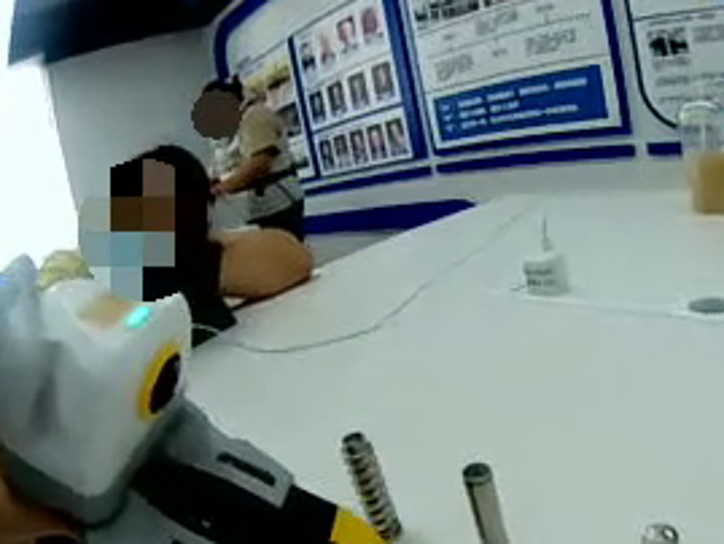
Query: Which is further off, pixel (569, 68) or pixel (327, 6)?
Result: Pixel (327, 6) is more distant.
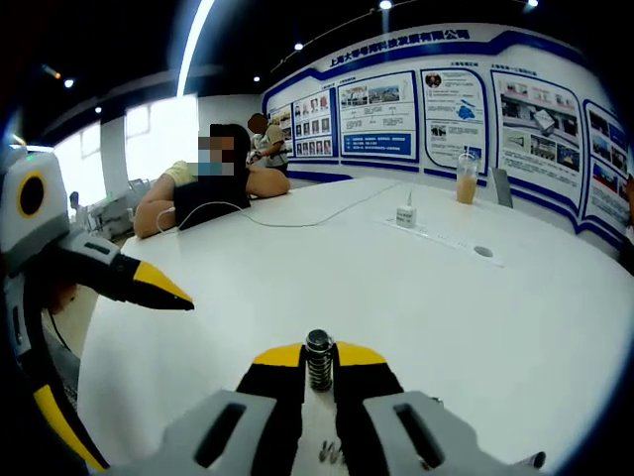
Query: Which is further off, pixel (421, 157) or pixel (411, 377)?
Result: Pixel (421, 157) is more distant.
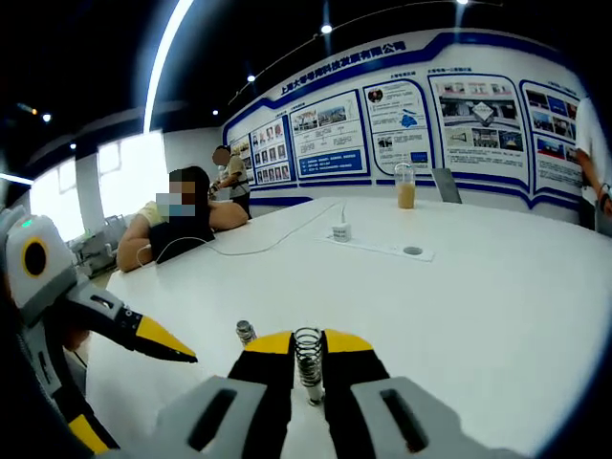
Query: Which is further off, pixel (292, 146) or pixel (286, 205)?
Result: Pixel (286, 205) is more distant.
